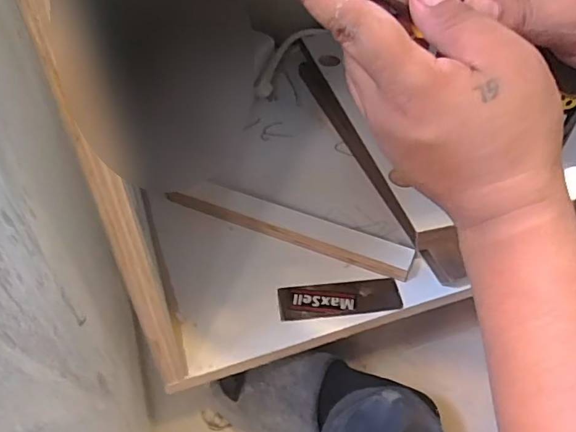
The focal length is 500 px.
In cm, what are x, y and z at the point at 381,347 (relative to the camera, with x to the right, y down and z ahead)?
(12.3, 17.3, 65.9)

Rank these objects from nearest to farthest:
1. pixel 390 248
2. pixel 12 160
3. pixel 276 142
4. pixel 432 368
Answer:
pixel 12 160
pixel 390 248
pixel 432 368
pixel 276 142

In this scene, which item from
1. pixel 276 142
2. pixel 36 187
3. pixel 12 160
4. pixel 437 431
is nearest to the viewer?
pixel 12 160

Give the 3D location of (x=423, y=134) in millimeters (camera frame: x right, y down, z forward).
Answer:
(59, -36, 218)

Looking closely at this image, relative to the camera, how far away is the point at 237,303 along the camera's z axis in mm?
552

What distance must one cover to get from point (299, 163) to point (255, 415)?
1.095ft

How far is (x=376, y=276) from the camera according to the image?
571 millimetres

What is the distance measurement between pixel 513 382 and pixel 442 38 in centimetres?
15.7

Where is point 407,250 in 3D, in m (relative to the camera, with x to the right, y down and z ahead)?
(0.137, 0.039, 0.572)

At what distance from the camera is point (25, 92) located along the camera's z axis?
27.6 centimetres

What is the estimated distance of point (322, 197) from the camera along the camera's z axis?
65.4cm

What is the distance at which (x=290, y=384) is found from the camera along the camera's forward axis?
0.540 m

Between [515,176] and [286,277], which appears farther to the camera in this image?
[286,277]

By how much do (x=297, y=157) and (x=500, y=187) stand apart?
0.501 m

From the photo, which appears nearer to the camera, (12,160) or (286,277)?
(12,160)

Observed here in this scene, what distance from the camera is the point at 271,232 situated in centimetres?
60.0

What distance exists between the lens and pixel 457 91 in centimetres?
20.8

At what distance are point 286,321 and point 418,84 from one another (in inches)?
14.31

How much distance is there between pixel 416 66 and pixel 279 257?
15.81 inches

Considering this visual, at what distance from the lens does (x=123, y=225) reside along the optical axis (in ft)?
1.029

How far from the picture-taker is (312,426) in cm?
52.7

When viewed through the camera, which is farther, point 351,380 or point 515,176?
point 351,380

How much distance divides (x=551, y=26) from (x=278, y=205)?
0.407 meters
